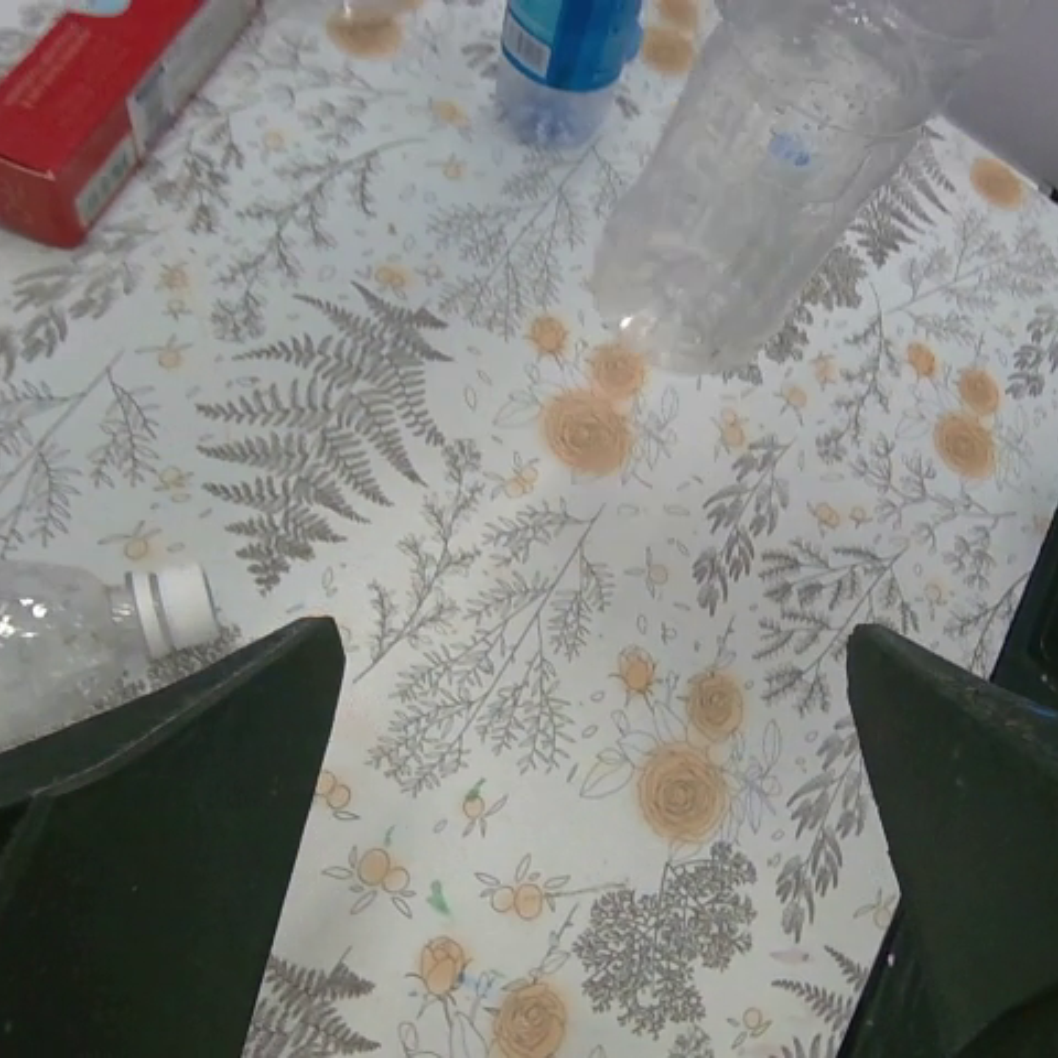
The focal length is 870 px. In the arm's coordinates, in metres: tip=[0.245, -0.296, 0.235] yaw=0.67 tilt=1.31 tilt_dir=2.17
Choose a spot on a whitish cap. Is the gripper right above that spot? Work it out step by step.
Whitish cap: pixel (173, 605)
Where the gripper would land: (438, 799)
Error right in the image ≈ -0.102 m
Error up in the image ≈ 0.054 m
Image right, in the arm's axes = (cos(yaw), sin(yaw)) = (cos(0.67), sin(0.67)) = (0.784, 0.621)
Image up, in the arm's axes = (-sin(yaw), cos(yaw)) = (-0.621, 0.784)
Move = error right · image right + error up · image up = -0.102 · (0.784, 0.621) + 0.054 · (-0.621, 0.784) = (-0.114, -0.021) m
New position = tip + move = (0.245, -0.296) + (-0.114, -0.021) = (0.131, -0.317) m
Distance to move = √((-0.114)² + (-0.021)²) = 0.116 m
Lined up (within 0.02 m)? 0.116 ≥ 0.02, so no
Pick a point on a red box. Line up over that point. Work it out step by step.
Red box: pixel (60, 133)
Where the gripper would land: (438, 799)
Error right in the image ≈ -0.181 m
Error up in the image ≈ 0.244 m
Image right, in the arm's axes = (cos(yaw), sin(yaw)) = (cos(0.67), sin(0.67)) = (0.784, 0.621)
Image up, in the arm's axes = (-sin(yaw), cos(yaw)) = (-0.621, 0.784)
Move = error right · image right + error up · image up = -0.181 · (0.784, 0.621) + 0.244 · (-0.621, 0.784) = (-0.293, 0.079) m
New position = tip + move = (0.245, -0.296) + (-0.293, 0.079) = (-0.048, -0.217) m
Distance to move = √((-0.293)² + 0.079²) = 0.303 m
Lined up to begin with (within 0.02 m)? 0.303 ≥ 0.02, so no
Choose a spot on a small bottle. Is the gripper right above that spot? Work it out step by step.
Small bottle: pixel (569, 49)
Where the gripper would land: (438, 799)
Error right in the image ≈ 0.023 m
Error up in the image ≈ 0.337 m
Image right, in the arm's axes = (cos(yaw), sin(yaw)) = (cos(0.67), sin(0.67)) = (0.784, 0.621)
Image up, in the arm's axes = (-sin(yaw), cos(yaw)) = (-0.621, 0.784)
Move = error right · image right + error up · image up = 0.023 · (0.784, 0.621) + 0.337 · (-0.621, 0.784) = (-0.191, 0.278) m
New position = tip + move = (0.245, -0.296) + (-0.191, 0.278) = (0.054, -0.018) m
Distance to move = √((-0.191)² + 0.278²) = 0.337 m
Lined up (within 0.02 m)? 0.337 ≥ 0.02, so no
